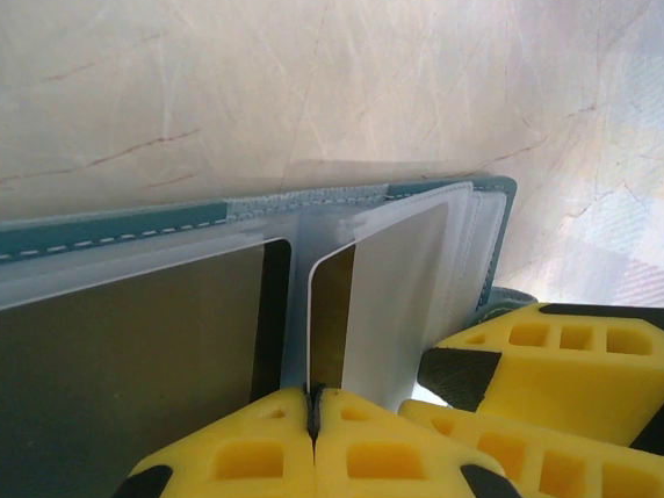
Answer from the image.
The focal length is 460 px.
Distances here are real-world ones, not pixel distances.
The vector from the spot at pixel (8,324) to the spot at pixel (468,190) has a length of 0.108 m.
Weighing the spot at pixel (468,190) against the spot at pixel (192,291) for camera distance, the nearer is the spot at pixel (192,291).
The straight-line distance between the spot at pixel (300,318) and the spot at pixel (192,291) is 0.025 m.
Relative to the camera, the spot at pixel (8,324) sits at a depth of 0.056 m.
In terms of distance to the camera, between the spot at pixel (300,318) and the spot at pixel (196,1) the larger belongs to the spot at pixel (300,318).
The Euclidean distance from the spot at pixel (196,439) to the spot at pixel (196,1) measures 0.064 m.
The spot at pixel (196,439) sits 0.068 m from the camera.
